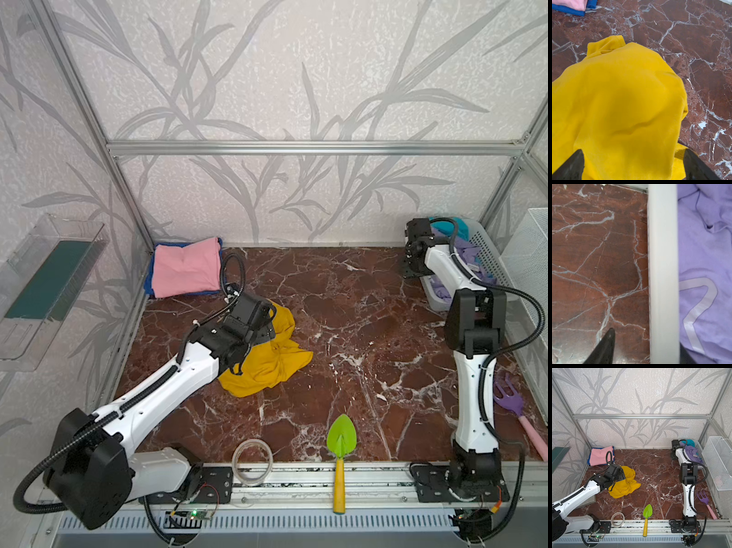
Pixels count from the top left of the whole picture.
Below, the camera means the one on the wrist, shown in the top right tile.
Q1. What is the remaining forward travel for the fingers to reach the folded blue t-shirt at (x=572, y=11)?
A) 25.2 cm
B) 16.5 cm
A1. A

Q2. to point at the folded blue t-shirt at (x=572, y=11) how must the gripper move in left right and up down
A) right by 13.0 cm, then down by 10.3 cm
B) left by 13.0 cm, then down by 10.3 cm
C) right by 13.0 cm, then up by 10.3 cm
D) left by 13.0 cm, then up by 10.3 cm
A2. D

